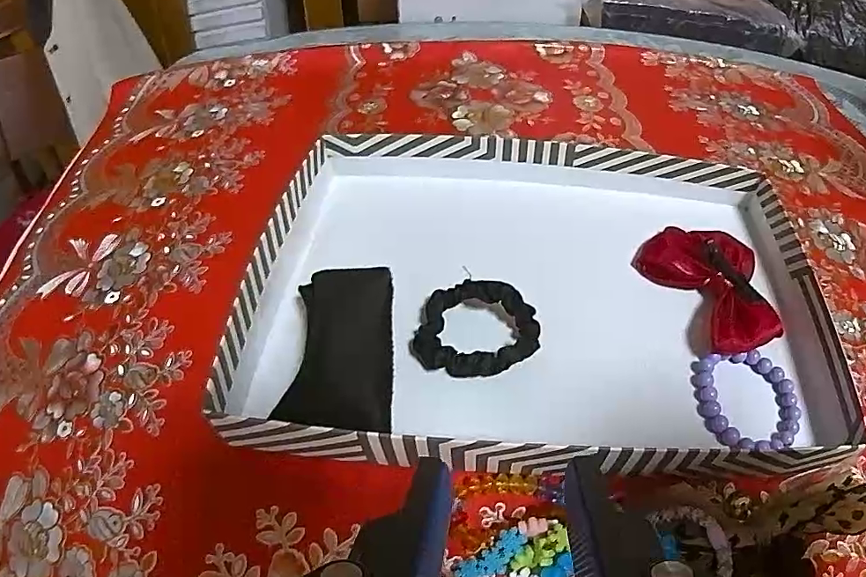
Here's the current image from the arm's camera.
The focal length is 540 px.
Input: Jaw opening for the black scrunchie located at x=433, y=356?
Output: The width across the black scrunchie located at x=433, y=356 works out to 2.6 inches.
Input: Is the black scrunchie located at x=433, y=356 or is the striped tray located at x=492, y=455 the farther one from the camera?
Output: Between the black scrunchie located at x=433, y=356 and the striped tray located at x=492, y=455, the object deeper in the scene is the black scrunchie.
